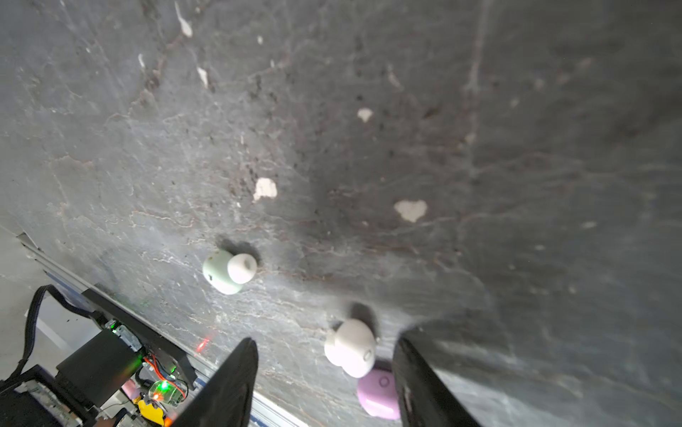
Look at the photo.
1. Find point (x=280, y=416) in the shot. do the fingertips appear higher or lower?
The fingertips are higher in the shot.
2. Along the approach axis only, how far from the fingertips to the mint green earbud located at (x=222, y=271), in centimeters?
About 2.4 cm.
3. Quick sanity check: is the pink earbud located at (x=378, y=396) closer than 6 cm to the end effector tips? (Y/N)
Y.
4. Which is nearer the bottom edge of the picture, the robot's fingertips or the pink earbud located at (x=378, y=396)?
The pink earbud located at (x=378, y=396) is nearer the bottom of the picture than the robot's fingertips.
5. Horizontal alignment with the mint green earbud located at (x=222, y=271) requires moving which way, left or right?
The mint green earbud located at (x=222, y=271)? left.
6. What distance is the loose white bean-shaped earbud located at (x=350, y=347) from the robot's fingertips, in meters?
It's 0.011 m.
